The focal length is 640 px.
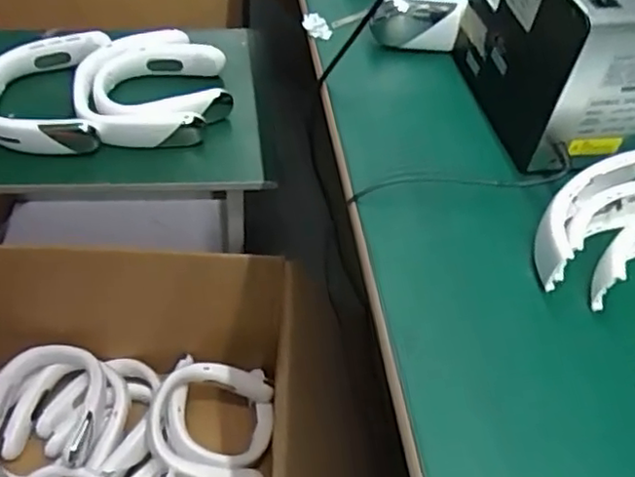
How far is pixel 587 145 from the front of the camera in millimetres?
546

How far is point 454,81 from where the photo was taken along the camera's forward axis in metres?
0.647

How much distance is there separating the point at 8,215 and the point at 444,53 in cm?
106.2

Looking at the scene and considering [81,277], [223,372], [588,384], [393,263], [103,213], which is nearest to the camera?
[588,384]

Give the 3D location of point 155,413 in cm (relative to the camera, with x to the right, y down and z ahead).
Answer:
(-27.7, 29.7, 107.6)

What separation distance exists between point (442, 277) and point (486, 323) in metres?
0.046

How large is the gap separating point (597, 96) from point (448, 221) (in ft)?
0.485

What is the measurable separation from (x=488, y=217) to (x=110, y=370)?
875 mm

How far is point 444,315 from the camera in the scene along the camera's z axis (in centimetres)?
48.0

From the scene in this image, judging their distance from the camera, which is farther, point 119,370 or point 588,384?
point 119,370

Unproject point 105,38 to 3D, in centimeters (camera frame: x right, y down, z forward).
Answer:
(-34.5, -32.6, 100.1)

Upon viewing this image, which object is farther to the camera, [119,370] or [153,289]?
[119,370]

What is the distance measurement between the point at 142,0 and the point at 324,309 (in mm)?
931

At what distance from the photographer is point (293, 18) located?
1604mm

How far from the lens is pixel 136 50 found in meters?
0.998

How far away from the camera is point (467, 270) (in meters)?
0.494

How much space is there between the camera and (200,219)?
143.1 cm

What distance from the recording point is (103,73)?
976mm

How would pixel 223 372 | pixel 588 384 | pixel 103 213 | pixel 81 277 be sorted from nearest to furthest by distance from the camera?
1. pixel 588 384
2. pixel 81 277
3. pixel 223 372
4. pixel 103 213

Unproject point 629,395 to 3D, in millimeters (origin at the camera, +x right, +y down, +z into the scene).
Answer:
(200, 100, 433)

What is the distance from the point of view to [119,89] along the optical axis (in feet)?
3.202

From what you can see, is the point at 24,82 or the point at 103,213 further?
the point at 103,213

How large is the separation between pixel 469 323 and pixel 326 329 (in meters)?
0.328
